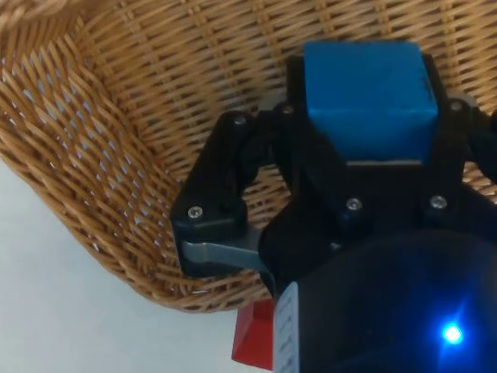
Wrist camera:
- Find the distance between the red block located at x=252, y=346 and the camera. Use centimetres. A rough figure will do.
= 36
